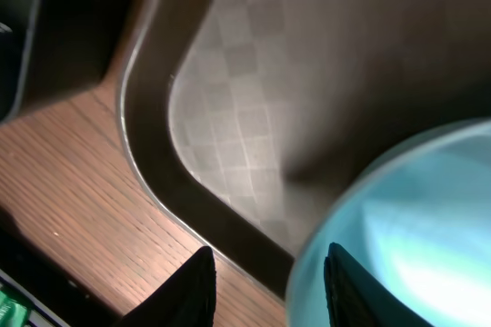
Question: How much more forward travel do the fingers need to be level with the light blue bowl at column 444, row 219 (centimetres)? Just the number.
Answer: 1.5

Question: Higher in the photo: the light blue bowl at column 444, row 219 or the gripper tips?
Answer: the light blue bowl at column 444, row 219

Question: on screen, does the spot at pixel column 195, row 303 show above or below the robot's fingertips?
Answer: below

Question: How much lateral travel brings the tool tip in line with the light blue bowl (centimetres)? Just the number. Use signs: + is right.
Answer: 6.4

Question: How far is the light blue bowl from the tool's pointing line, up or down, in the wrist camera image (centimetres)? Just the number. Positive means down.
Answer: -0.9

